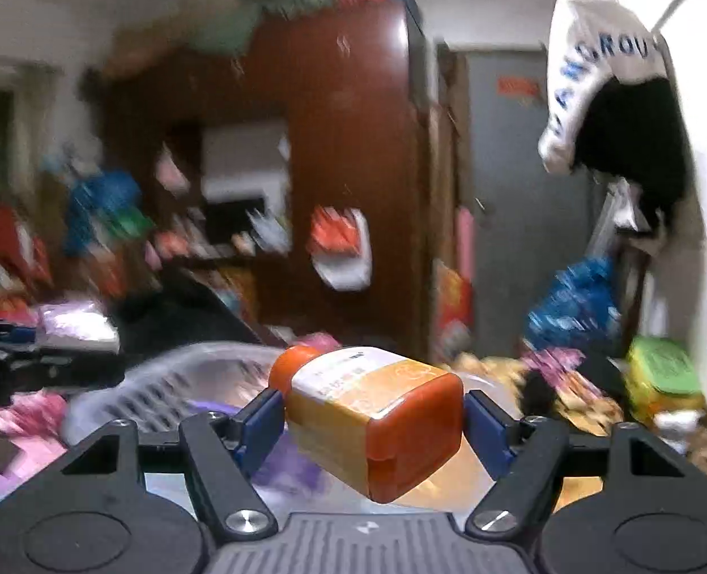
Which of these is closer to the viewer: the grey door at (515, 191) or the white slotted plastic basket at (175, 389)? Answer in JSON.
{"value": "white slotted plastic basket"}
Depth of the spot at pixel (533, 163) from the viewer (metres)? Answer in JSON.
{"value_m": 2.32}
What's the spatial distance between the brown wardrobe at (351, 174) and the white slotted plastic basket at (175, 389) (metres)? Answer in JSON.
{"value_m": 2.20}
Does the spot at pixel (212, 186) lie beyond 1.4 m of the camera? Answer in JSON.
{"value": true}
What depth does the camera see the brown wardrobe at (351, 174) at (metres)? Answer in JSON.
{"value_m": 2.40}
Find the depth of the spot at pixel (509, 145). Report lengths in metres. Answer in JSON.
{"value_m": 2.34}
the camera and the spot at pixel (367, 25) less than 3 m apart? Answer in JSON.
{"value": true}
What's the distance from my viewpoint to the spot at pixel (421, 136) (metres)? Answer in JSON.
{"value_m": 2.42}
